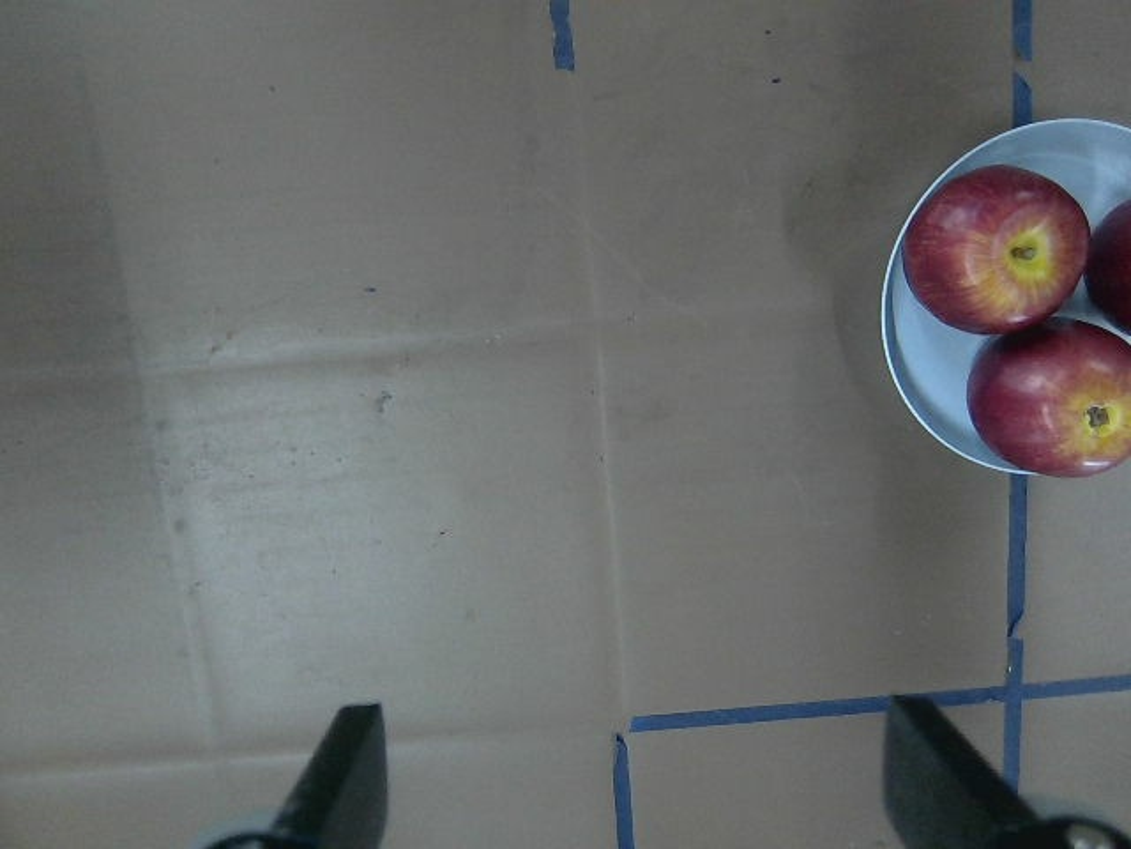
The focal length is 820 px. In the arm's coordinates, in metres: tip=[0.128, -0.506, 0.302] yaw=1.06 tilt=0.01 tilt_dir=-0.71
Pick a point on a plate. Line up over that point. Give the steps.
Plate: pixel (1082, 154)
Spot straight below the gripper: (593, 462)
Gap right in the image ≈ 0.256 m
Gap up in the image ≈ 0.158 m
Image right, in the arm's axes = (cos(yaw), sin(yaw)) = (cos(1.06), sin(1.06)) = (0.489, 0.872)
Image up, in the arm's axes = (-sin(yaw), cos(yaw)) = (-0.872, 0.489)
Move = gap right × image right + gap up × image up = 0.256 × (0.489, 0.872) + 0.158 × (-0.872, 0.489) = (-0.013, 0.300) m
Target = tip + move = (0.128, -0.506) + (-0.013, 0.300) = (0.115, -0.206) m
Length of the move = √((-0.013)² + 0.300²) = 0.300 m
Lined up before moving (within 0.02 m)? 0.300 ≥ 0.02, so no
